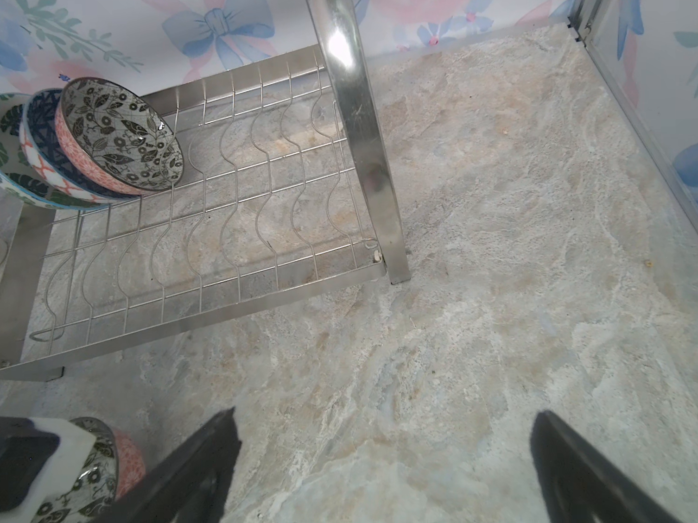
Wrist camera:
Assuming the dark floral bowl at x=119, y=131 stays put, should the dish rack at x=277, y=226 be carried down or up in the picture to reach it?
Up.
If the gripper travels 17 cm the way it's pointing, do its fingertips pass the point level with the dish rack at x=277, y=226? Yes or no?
No.
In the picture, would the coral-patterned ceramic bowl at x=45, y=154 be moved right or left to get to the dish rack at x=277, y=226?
Right.
